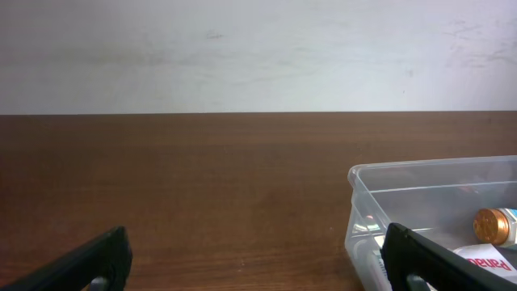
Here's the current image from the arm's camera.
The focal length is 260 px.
the container at [428, 195] offset from the fingertips along pointing direction (millimeters) = 167
left or right from the jaws to the container at [428, 195] = right
